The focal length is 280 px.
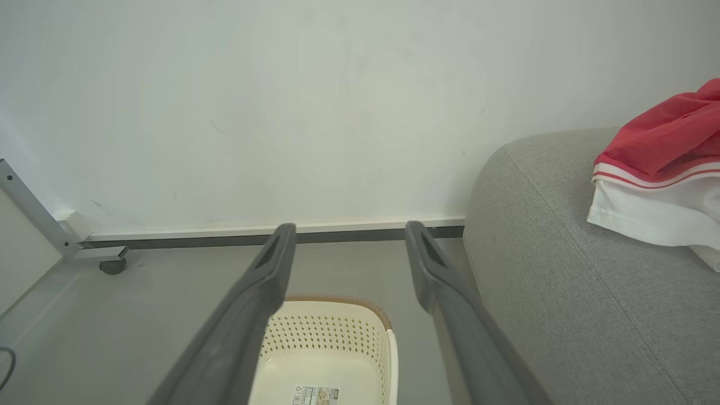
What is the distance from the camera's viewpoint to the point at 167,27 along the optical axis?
1.700 ft

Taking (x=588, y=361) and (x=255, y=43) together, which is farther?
(x=255, y=43)

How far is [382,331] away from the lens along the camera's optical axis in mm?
449

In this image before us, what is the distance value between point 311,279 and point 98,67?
2.181ft

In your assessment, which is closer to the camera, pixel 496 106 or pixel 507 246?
pixel 507 246

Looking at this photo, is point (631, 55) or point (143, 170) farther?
point (143, 170)

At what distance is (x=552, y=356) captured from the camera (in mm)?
271

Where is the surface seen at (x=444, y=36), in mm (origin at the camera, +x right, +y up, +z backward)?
(152, 342, -500)

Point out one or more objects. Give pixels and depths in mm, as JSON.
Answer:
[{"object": "seat", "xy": [563, 269], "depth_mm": 290}]

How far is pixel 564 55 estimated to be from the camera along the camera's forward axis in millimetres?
501

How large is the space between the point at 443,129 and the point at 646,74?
1.283 ft

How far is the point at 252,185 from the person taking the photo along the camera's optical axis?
71.1cm

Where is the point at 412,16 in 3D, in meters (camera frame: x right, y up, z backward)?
(0.091, 0.370, -0.486)

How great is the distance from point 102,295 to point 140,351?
0.28m

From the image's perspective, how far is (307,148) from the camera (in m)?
0.64

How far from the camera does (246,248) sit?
0.82 m

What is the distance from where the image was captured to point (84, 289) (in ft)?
2.51

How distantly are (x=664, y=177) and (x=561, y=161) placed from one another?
0.14 metres
